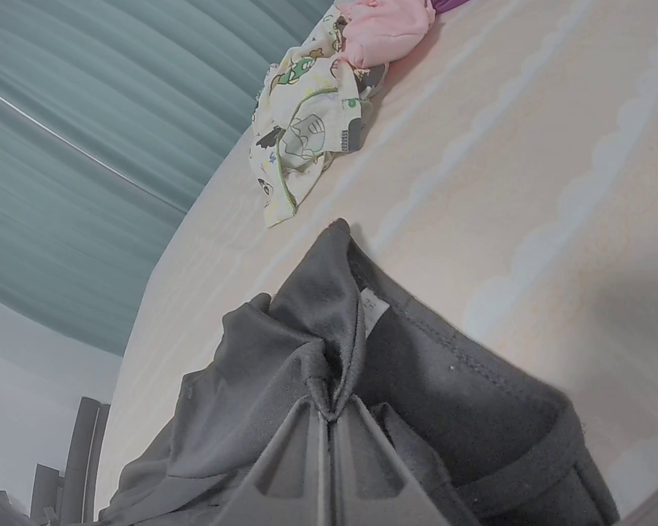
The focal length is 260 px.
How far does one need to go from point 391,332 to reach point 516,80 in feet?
0.563

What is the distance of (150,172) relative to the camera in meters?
1.323

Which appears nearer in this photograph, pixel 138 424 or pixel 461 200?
pixel 461 200

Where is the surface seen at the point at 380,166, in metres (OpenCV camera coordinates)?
(0.038, -0.072, 0.189)

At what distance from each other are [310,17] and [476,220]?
66.00 inches

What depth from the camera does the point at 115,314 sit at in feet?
5.752

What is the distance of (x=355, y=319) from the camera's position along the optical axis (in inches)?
4.75

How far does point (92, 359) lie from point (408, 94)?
9.089 feet

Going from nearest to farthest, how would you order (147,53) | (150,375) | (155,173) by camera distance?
(150,375)
(147,53)
(155,173)

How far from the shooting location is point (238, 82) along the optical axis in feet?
4.004

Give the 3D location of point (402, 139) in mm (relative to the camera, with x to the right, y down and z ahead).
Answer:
(55, -92, 184)

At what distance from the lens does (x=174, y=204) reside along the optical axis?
1479mm

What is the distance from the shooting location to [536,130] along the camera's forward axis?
0.343 ft

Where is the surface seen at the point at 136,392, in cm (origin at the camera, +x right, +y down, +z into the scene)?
(-39.9, 27.4, 44.1)

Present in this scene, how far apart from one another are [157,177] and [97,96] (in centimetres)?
59.1

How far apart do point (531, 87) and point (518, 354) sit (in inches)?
5.89

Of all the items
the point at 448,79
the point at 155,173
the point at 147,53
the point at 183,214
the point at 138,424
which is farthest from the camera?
the point at 183,214

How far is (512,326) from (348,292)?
0.074m

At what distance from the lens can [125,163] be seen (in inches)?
48.68

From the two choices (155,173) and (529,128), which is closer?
(529,128)

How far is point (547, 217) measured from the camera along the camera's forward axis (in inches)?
3.46

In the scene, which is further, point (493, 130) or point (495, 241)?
point (493, 130)

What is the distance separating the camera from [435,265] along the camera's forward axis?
119mm
